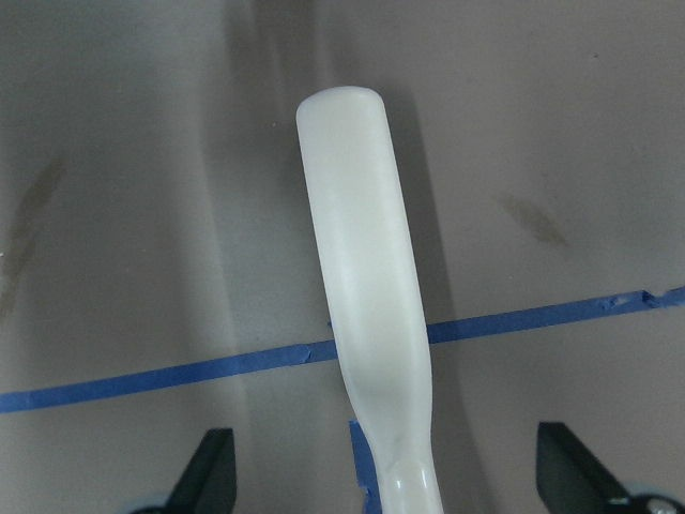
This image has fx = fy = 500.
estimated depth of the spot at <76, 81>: 0.26 m
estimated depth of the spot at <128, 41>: 0.26 m
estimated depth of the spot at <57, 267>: 0.26 m
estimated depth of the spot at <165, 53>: 0.26 m
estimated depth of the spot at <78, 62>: 0.26 m
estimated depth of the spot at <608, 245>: 0.25 m
